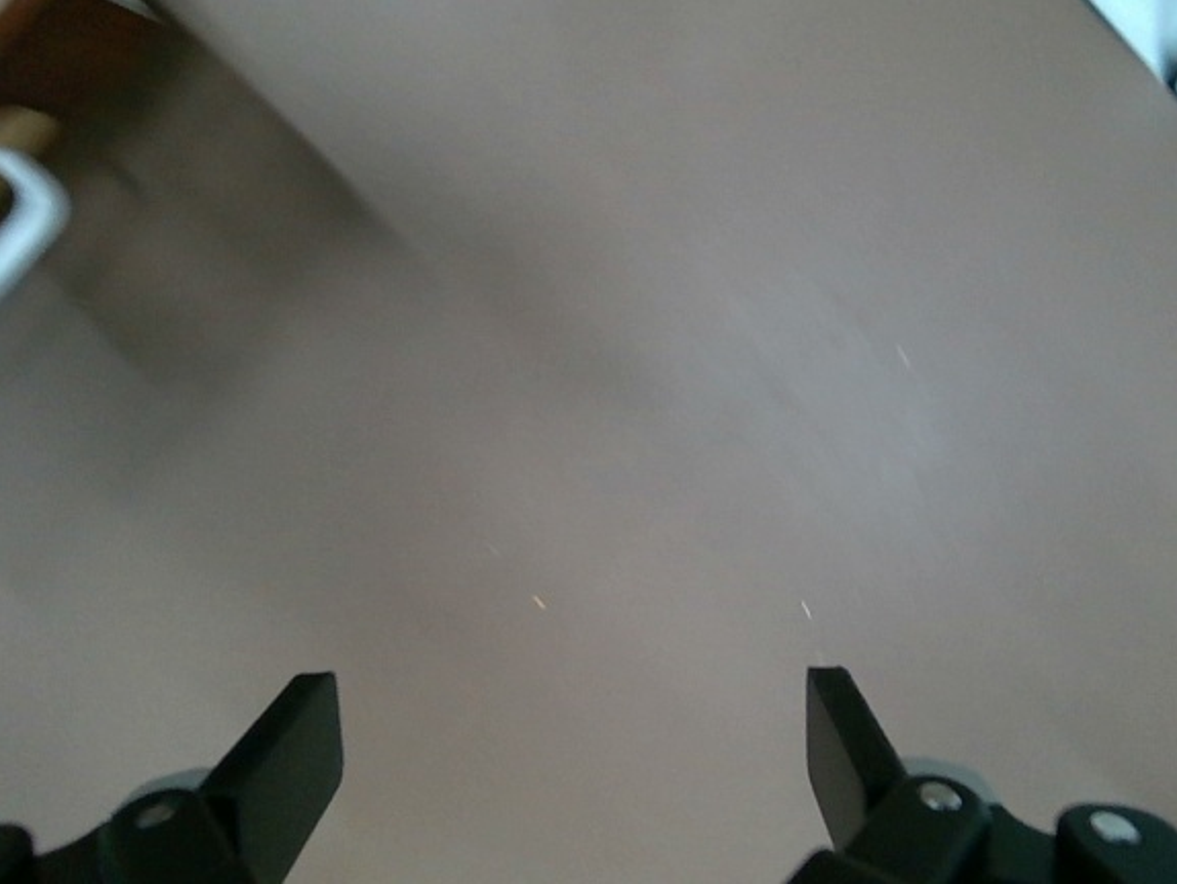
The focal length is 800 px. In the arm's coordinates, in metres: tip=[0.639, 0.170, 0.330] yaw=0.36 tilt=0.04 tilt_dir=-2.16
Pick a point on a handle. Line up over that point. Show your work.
Handle: at (11, 238)
Where the gripper would land: (622, 414)
Error right in the picture ≈ -0.268 m
Error up in the picture ≈ 0.106 m
Picture right, in the arm's axes = (cos(yaw), sin(yaw)) = (cos(0.36), sin(0.36)) = (0.936, 0.352)
Picture up, in the arm's axes = (-sin(yaw), cos(yaw)) = (-0.352, 0.936)
Move = error right × picture right + error up × picture up = -0.268 × (0.936, 0.352) + 0.106 × (-0.352, 0.936) = (-0.288, 0.005) m
Target = tip + move = (0.639, 0.170) + (-0.288, 0.005) = (0.351, 0.175) m
Length of the move = √((-0.288)² + 0.005²) = 0.288 m
Lined up before the move (within 0.02 m)? 0.288 ≥ 0.02, so no
